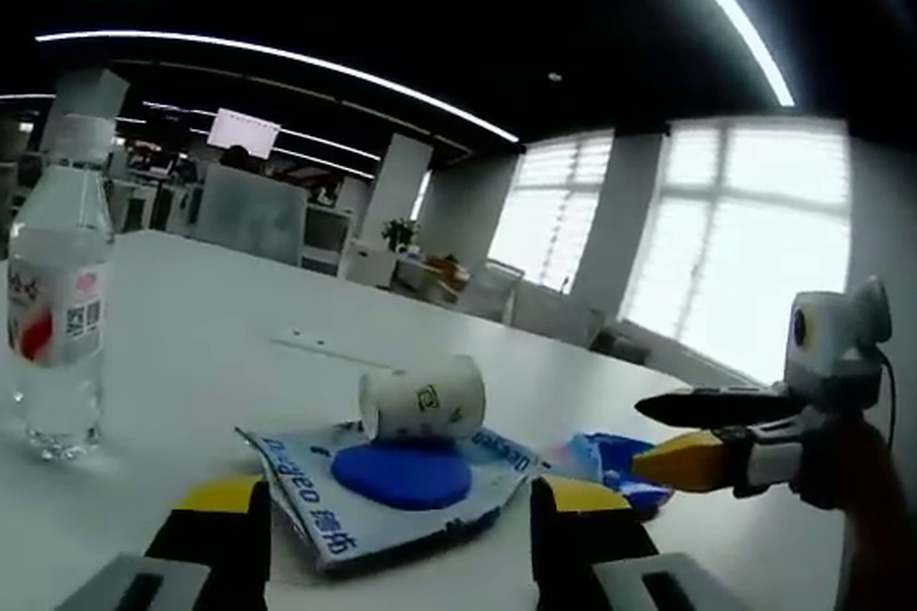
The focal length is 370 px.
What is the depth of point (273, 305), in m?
0.567
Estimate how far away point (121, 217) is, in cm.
267.6
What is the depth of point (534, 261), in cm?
377.5
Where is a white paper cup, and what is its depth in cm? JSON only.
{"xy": [438, 403], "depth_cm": 26.4}
